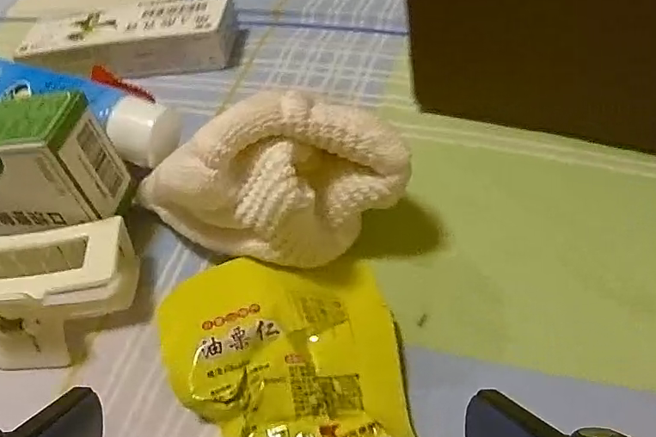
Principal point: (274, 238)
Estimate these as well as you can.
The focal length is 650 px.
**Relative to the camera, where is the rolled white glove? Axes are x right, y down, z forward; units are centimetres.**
0.1, -2.0, 20.6

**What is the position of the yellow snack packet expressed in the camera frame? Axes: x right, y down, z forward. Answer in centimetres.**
0.3, 4.9, 19.2

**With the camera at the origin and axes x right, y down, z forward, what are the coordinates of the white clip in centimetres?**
-9.2, 1.2, 23.0

